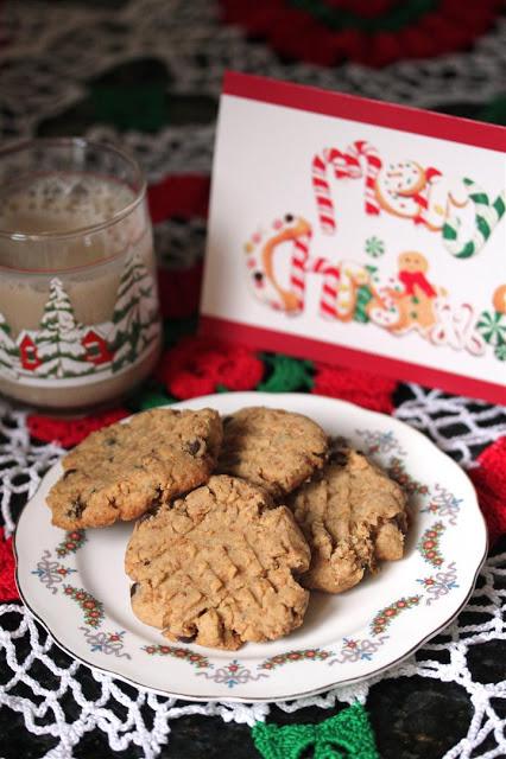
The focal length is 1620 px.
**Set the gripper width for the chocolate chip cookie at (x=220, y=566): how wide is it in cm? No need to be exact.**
6 cm

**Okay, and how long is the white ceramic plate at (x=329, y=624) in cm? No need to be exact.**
17 cm

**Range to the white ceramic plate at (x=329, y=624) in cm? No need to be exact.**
59 cm

